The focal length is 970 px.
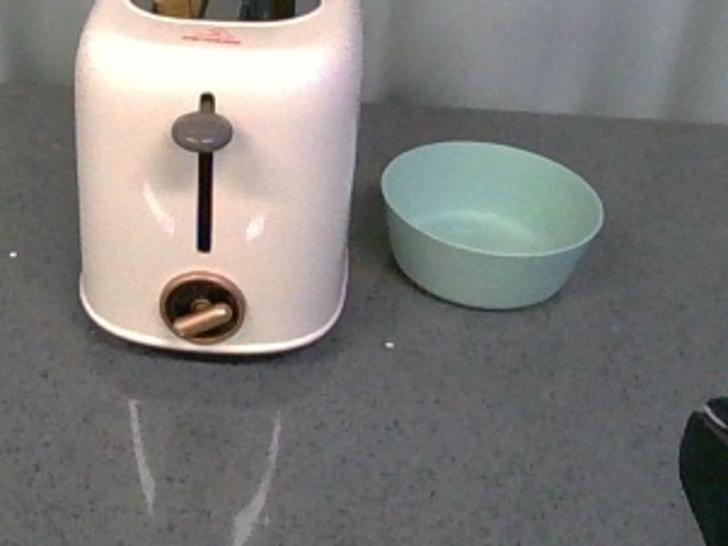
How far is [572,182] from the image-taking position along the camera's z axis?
57.3 centimetres

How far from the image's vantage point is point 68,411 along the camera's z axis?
43.4 cm

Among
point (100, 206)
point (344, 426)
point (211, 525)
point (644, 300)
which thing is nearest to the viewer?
point (211, 525)

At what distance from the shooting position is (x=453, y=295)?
0.529 meters

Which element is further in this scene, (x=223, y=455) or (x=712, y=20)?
(x=712, y=20)

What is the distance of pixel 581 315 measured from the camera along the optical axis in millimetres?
547

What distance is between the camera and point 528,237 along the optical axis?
1.931 ft

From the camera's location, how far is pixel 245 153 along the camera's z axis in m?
0.395

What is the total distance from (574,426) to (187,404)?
18.0 cm

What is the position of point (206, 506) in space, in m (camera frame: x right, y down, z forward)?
(-0.066, 0.097, 0.401)

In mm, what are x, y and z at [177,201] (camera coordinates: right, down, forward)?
(-80, -31, 409)

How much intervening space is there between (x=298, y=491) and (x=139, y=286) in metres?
0.116

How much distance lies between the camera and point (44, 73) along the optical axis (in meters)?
0.726

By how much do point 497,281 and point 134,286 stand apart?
190mm

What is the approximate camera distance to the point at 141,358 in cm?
47.0

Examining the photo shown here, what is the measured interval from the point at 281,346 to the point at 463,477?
100 mm

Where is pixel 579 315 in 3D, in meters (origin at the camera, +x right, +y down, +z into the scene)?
(0.113, 0.022, 0.546)

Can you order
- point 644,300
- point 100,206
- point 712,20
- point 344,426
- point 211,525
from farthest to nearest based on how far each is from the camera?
point 712,20, point 644,300, point 344,426, point 100,206, point 211,525

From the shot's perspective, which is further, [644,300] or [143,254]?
[644,300]

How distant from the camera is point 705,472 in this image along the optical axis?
0.105 metres

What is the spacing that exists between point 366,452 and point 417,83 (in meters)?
0.386

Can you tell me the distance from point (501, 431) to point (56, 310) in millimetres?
231

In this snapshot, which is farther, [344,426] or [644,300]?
[644,300]
